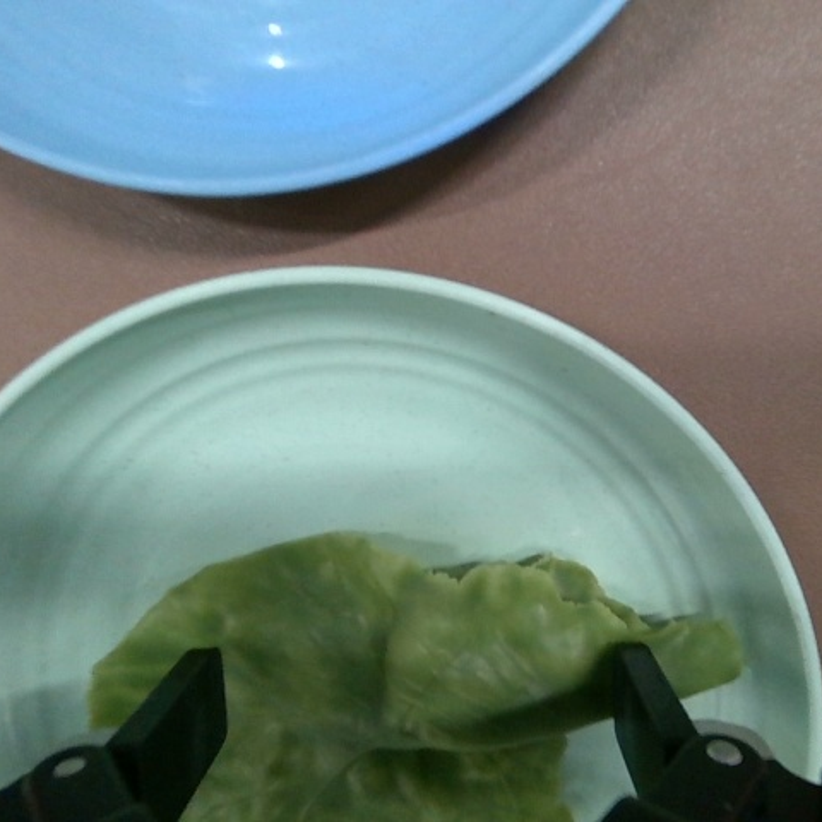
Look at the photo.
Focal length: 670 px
To line the gripper up with the mint plate at (x=339, y=369), it should move 2 cm to the left and 7 cm up.
Distance from the fingertips to the crinkled green lettuce at (x=410, y=660): 3 cm.
